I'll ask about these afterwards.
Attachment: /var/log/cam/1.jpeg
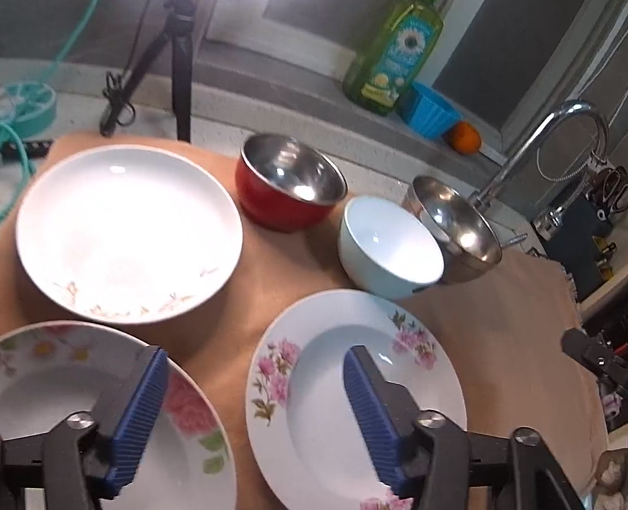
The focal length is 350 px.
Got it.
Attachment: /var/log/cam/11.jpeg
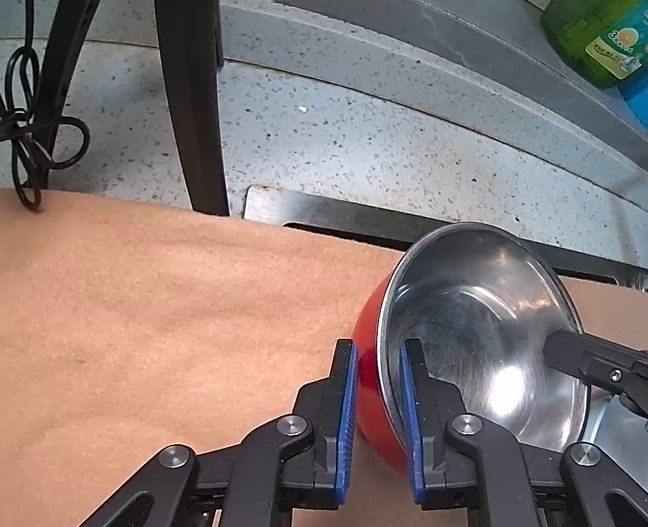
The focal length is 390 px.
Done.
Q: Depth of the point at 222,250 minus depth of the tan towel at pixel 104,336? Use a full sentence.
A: Depth-wise, the point at 222,250 exceeds the tan towel at pixel 104,336 by 2.5 cm.
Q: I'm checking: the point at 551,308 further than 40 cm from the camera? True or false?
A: false
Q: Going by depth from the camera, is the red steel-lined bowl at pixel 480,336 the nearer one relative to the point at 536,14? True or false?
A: true
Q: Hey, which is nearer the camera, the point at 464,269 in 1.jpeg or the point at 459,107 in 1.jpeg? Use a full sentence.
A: Depth-wise, of the point at 464,269 in 1.jpeg and the point at 459,107 in 1.jpeg, the nearer is the point at 464,269 in 1.jpeg.
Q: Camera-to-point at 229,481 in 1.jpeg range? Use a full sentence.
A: Looking through the camera, the point at 229,481 in 1.jpeg is about 16.0 cm away.
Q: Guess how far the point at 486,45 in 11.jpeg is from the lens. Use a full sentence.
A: The z-distance from the camera to the point at 486,45 in 11.jpeg is 22.2 cm.
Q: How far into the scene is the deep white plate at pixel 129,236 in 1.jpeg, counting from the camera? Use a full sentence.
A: The photo places the deep white plate at pixel 129,236 in 1.jpeg at a depth of 25.2 cm.
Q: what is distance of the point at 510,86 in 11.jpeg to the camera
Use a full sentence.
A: The distance between the lens and the point at 510,86 in 11.jpeg is 25.2 cm.
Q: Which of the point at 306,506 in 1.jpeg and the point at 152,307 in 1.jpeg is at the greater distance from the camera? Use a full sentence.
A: Between the point at 306,506 in 1.jpeg and the point at 152,307 in 1.jpeg, the object deeper in the scene is the point at 152,307 in 1.jpeg.
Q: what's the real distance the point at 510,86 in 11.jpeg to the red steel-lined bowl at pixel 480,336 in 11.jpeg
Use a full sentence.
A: The distance from the point at 510,86 in 11.jpeg to the red steel-lined bowl at pixel 480,336 in 11.jpeg is 20.9 cm.
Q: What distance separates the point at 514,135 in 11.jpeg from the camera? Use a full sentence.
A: The point at 514,135 in 11.jpeg lies at roughly 29.1 cm from the camera.
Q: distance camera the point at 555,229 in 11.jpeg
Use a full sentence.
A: From where the picture was taken, the point at 555,229 in 11.jpeg is about 29.5 cm away.
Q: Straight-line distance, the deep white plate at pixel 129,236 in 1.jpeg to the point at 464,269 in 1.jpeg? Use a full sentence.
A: The real-world distance between the deep white plate at pixel 129,236 in 1.jpeg and the point at 464,269 in 1.jpeg is approximately 33.6 cm.
